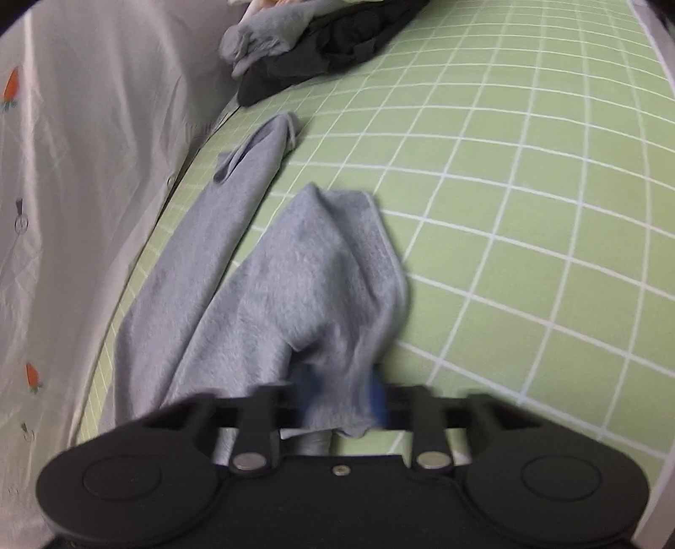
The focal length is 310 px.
How far off is the sweatpants at (304,288) from whoever took this picture?
1) 2 centimetres
2) 7 centimetres
3) 3 centimetres
4) 16 centimetres
-> 4
Give me the direct distance from the sweatpants at (304,288) to the mat at (526,212).
1) 25 centimetres
2) 13 centimetres
-> 2
Work out how far the mat at (526,212) is from the camera's viewpoint.
1) 60 centimetres
2) 31 centimetres
3) 118 centimetres
4) 16 centimetres
-> 4
So how far away from us is the spot at (175,244) in this picture?
1) 36 centimetres
2) 79 centimetres
-> 1
How far is the spot at (569,411) from where the picture was taken?
1) 65 centimetres
2) 36 centimetres
3) 20 centimetres
4) 11 centimetres
-> 4
what depth is the spot at (518,234) at
1) 16 centimetres
2) 7 centimetres
-> 1
